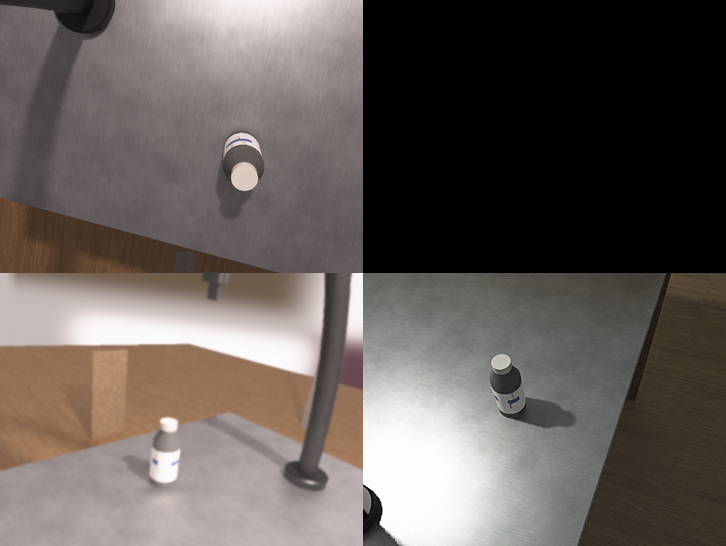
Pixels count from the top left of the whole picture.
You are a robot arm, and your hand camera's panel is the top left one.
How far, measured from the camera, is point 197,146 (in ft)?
1.714

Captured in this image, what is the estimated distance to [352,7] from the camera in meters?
0.445

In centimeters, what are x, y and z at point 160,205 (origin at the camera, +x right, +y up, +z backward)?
(-3.4, -11.0, -55.6)

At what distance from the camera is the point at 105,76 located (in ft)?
1.691

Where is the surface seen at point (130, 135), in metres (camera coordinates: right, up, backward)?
(-0.081, 0.001, -0.534)

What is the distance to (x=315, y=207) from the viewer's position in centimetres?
52.0

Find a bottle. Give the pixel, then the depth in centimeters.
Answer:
[243, 160], 40.6 centimeters

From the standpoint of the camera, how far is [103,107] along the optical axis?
0.529 m

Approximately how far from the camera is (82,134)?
1.787 ft

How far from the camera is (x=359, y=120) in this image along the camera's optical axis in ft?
1.575

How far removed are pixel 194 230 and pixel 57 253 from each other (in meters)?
0.998

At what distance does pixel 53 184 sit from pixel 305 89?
0.425 meters

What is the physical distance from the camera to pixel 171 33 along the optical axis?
48.6cm
